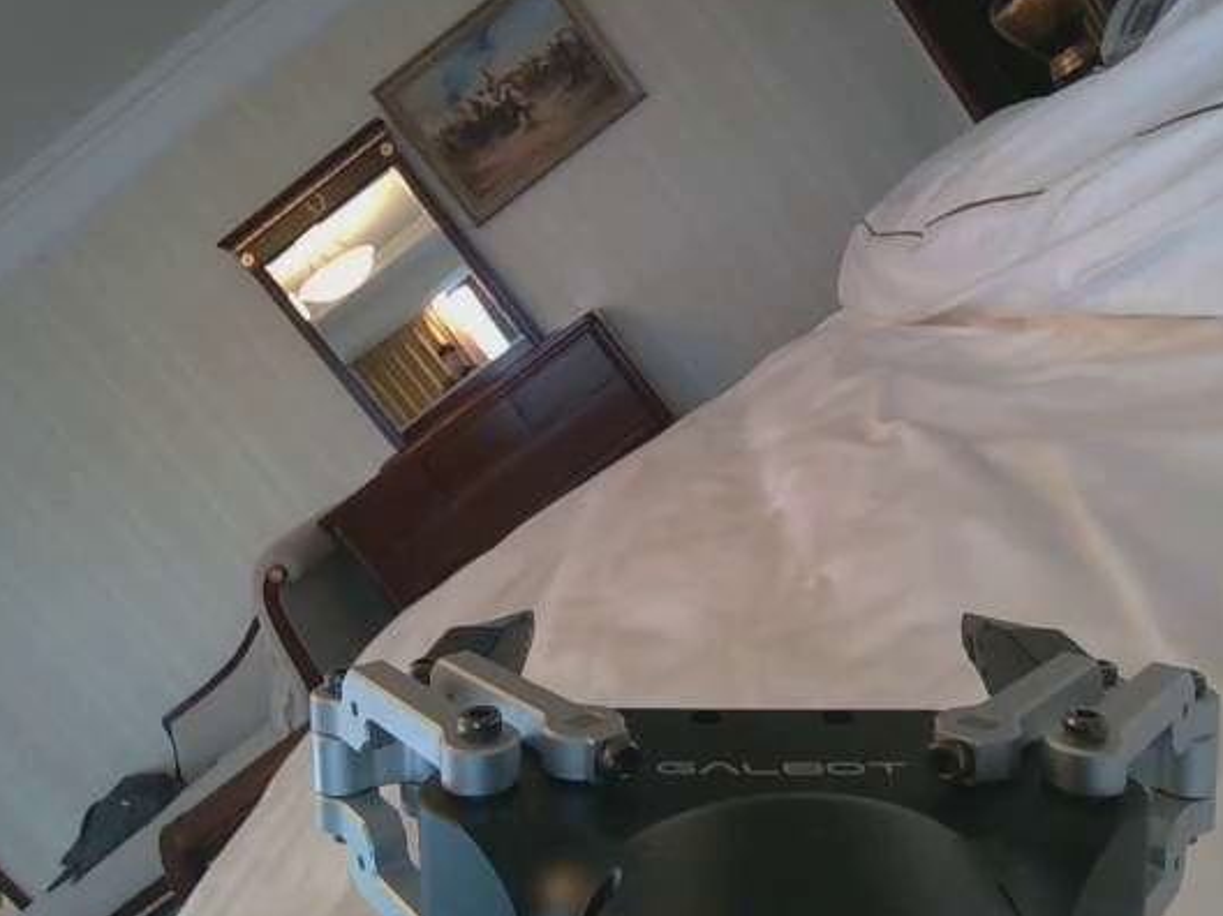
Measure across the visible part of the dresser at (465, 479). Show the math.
Real size ≈ 112.9 cm
Endpoints: (354, 556), (632, 365)
Apparent size = √((632 − 354)² + (556 − 365)²) = 337 px
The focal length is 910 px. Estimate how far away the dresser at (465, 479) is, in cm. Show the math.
Depth = focal length × real size / apparent size = 910 × 112.9 / 337 = 304.9 cm
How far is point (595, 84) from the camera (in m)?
3.30
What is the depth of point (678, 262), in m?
3.41
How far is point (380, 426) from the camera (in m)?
3.38
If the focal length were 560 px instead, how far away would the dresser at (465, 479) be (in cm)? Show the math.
Depth = focal length × real size / apparent size = 560 × 112.9 / 337 = 187.6 cm
